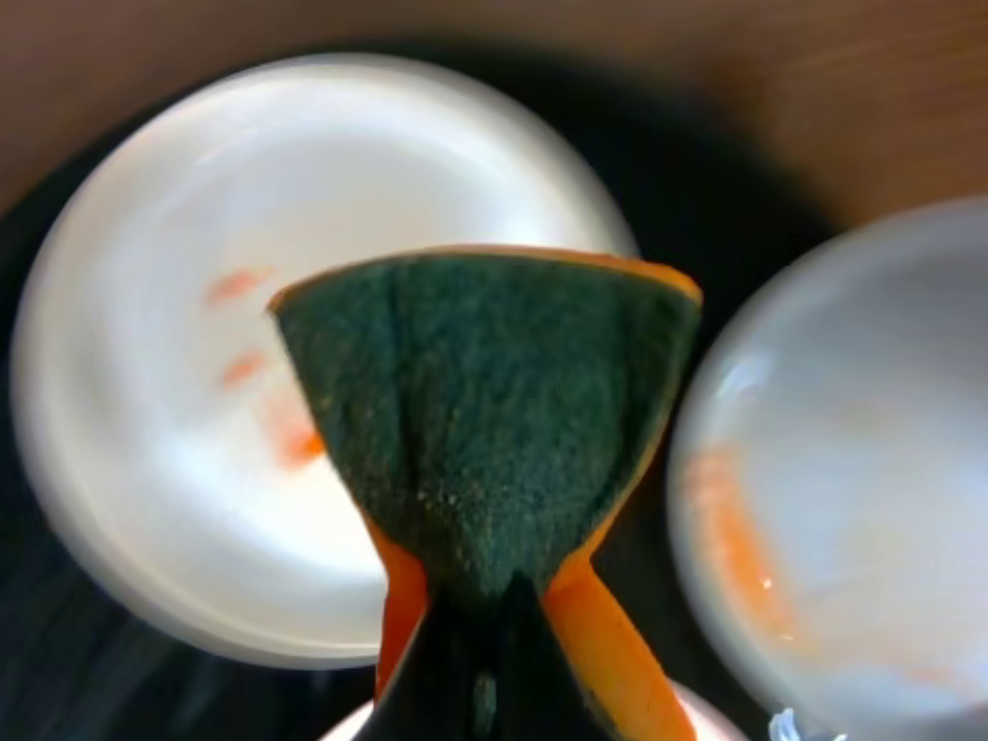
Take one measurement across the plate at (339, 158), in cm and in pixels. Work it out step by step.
True size ≈ 20.3 cm
Edge pixels: (116, 594), (450, 71)
Size in the image = √((450 - 116)² + (594 - 71)²) = 621 px
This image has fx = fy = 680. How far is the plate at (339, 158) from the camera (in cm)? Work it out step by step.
Depth = focal length · true size / size in the image = 680 · 20.3 / 621 = 22.2 cm
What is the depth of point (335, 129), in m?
0.230
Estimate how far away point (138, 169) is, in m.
0.207
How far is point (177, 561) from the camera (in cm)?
20.0
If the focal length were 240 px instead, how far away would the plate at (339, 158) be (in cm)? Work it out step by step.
Depth = focal length · true size / size in the image = 240 · 20.3 / 621 = 7.8 cm
